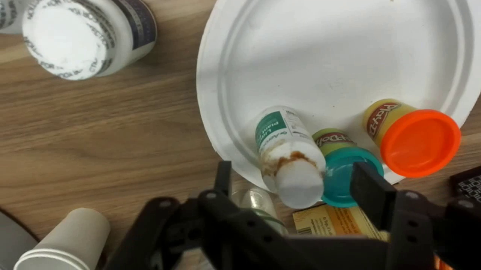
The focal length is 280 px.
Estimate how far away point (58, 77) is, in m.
0.23
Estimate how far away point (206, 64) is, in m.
0.20
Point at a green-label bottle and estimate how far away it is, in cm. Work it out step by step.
Position in the image: (287, 149)
Edges: (261, 174), (315, 142)
Span in the image = sqrt((315 - 261)^2 + (174 - 142)^2) = 63 px
Real span: about 4.0 cm
Depth = focal length * real span / span in the image = 280 * 4.0 / 63 = 17.8 cm
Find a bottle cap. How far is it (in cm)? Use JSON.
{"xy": [65, 41], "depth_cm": 13.2}
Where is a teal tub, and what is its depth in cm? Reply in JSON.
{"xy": [338, 172], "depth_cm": 20.2}
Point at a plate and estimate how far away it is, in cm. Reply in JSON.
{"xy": [322, 59], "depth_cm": 21.7}
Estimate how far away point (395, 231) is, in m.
0.09
